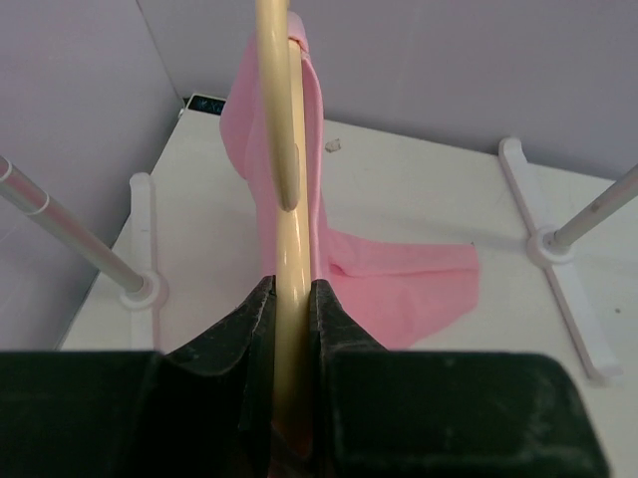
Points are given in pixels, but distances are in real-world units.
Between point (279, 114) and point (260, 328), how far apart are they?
5.8 centimetres

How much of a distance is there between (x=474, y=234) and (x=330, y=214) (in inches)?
8.41

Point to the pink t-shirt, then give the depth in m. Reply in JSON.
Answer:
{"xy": [399, 289], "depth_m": 0.542}

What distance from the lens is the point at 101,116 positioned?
1.735 ft

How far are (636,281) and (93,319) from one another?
753 millimetres

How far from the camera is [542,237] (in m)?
0.539

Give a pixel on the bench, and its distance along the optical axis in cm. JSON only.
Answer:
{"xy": [419, 189], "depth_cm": 60.7}

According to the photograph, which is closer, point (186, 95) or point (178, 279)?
point (178, 279)

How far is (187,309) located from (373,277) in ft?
0.850

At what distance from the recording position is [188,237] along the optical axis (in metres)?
0.576

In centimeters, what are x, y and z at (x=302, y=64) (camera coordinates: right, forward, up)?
(-0.4, 17.0, 7.8)

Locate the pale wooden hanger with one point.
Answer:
(280,149)

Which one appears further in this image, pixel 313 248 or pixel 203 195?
pixel 203 195

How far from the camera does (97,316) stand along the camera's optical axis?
527 millimetres

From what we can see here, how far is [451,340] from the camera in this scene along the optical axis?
0.512 meters

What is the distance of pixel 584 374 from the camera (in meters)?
0.492

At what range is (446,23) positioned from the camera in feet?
1.569

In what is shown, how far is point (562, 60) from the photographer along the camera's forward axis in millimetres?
482

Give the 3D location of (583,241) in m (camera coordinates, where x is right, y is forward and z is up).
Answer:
(0.400, 0.569, 0.002)

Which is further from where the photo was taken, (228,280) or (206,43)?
(206,43)
